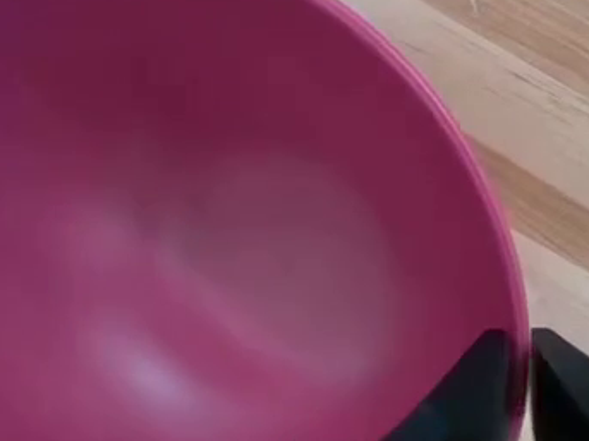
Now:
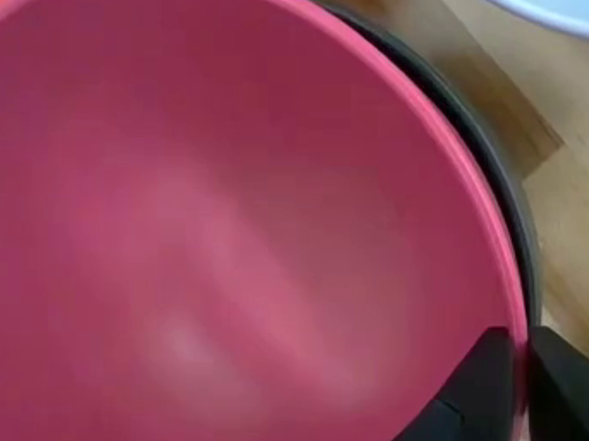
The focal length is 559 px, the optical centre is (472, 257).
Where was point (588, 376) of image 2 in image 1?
on the gripper
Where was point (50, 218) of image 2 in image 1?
out of view
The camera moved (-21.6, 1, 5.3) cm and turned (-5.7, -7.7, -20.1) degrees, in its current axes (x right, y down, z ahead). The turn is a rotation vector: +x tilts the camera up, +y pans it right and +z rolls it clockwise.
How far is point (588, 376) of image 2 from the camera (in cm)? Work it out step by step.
Match in image 1: it moves with the camera, so can't triangulate
Estimated depth ≈ 8.2 cm
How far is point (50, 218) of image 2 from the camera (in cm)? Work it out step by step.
Match in image 1: out of view, so can't triangulate
Estimated depth ≈ 13.7 cm
